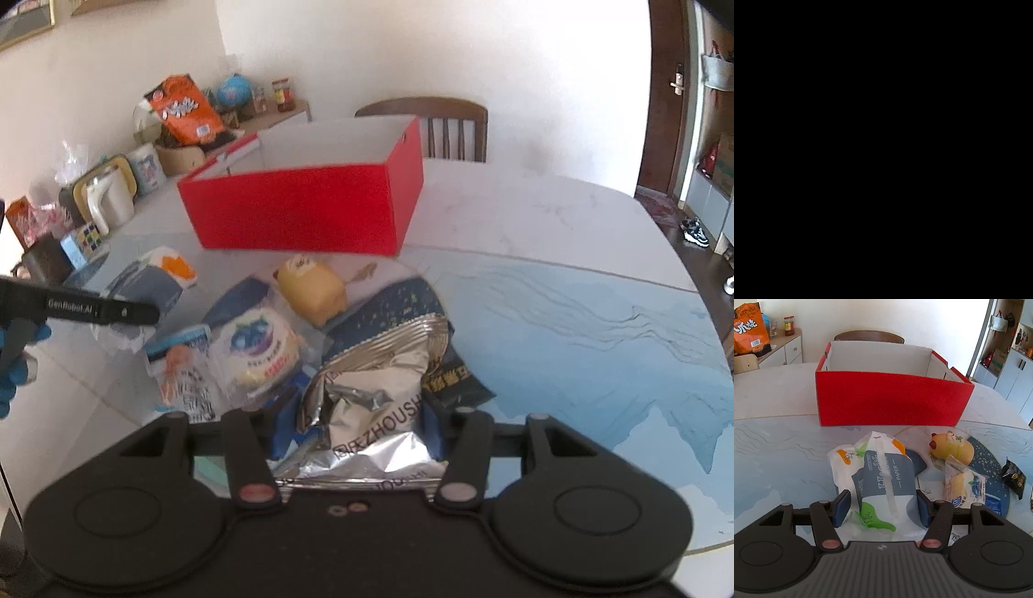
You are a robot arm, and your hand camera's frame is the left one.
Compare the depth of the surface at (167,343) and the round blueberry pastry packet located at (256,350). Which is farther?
The surface at (167,343).
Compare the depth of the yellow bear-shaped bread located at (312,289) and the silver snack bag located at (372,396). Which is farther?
The yellow bear-shaped bread.
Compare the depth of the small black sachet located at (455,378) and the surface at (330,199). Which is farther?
The surface at (330,199).
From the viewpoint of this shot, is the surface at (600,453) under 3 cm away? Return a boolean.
False
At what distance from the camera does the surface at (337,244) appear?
37 cm.
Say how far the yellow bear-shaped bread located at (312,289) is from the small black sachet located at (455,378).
14 cm.
